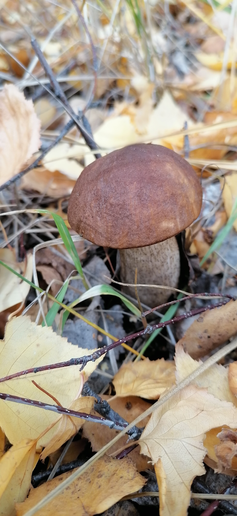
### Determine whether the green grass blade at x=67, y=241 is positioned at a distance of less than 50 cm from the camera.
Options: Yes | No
Yes

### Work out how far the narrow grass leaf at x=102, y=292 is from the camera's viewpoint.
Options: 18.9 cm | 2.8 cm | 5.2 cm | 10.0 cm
18.9 cm

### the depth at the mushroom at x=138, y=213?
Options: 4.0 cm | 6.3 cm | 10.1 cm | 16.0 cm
16.0 cm

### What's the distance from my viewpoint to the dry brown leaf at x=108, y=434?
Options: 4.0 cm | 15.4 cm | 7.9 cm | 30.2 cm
15.4 cm

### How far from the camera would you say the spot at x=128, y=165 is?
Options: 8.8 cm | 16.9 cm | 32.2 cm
16.9 cm

